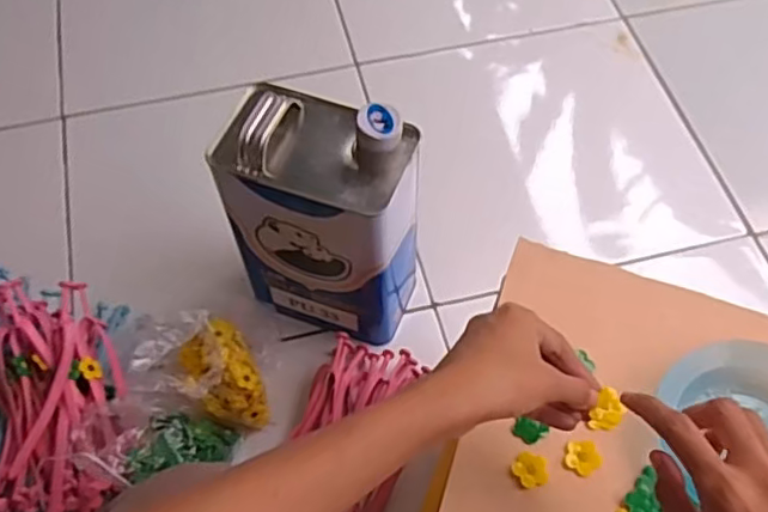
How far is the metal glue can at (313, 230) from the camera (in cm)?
69.4
